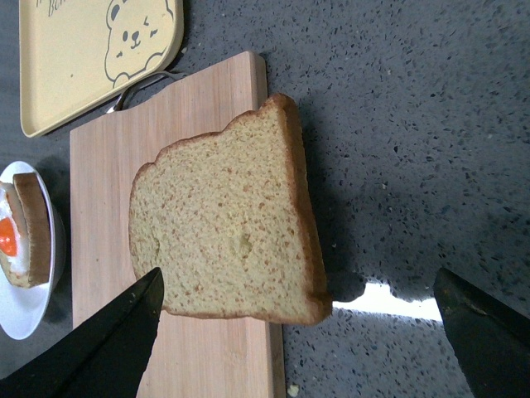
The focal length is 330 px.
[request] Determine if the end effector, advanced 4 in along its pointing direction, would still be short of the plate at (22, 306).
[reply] yes
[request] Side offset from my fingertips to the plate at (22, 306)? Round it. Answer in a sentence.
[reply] The left-right offset of the plate at (22, 306) with respect to the end effector is 11 in to the left.
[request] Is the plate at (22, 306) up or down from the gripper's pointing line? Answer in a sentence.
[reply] To aim directly at the plate at (22, 306), the end effector must shift, in its own frame, down.
